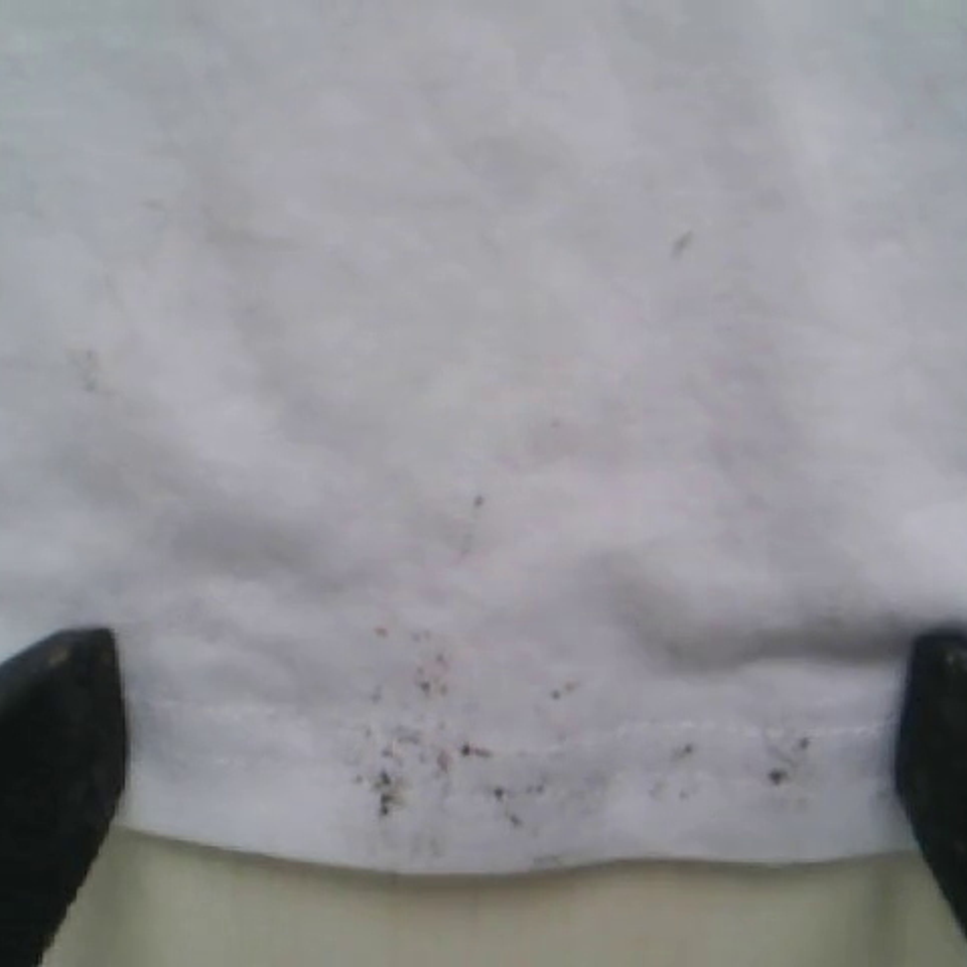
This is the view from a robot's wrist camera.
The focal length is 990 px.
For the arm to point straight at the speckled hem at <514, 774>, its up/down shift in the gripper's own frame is 9 mm down.
